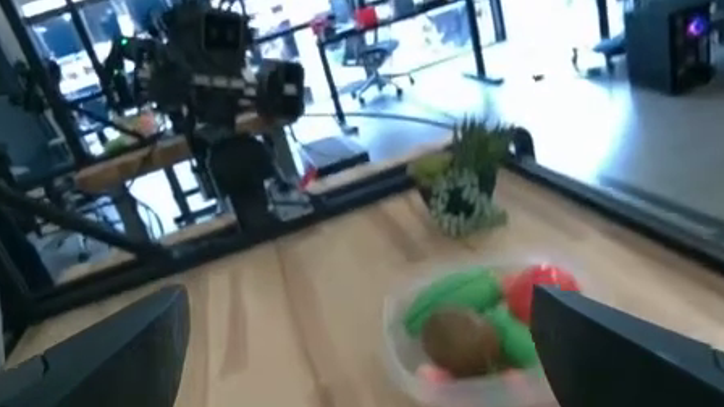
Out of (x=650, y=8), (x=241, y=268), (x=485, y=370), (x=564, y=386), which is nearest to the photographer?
(x=564, y=386)

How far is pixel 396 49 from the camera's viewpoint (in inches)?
197.74

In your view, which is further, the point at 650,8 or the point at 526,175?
the point at 650,8

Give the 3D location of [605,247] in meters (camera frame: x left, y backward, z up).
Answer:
(-0.239, -0.534, -0.044)

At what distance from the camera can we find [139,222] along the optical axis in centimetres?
178.5

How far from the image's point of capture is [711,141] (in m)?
2.771

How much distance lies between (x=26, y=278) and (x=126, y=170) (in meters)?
0.990

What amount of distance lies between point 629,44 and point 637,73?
0.201 m

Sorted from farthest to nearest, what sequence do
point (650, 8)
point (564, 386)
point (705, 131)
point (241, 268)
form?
point (650, 8)
point (705, 131)
point (241, 268)
point (564, 386)

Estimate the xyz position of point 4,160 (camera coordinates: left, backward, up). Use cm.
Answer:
(125.4, -175.1, 15.1)

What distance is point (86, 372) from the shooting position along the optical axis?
6.5 cm

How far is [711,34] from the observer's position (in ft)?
11.226

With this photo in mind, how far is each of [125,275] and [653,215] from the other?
2.213ft

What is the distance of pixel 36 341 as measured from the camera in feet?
2.169

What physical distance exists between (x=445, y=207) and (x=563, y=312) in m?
0.537

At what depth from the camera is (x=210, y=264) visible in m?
0.742

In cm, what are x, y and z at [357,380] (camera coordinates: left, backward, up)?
(0.4, -44.5, -15.1)

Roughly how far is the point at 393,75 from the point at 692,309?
15.857ft

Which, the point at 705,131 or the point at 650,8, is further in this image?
the point at 650,8

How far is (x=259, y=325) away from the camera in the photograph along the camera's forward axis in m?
0.560

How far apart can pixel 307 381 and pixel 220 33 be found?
0.380 metres

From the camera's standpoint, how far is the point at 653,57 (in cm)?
348.8
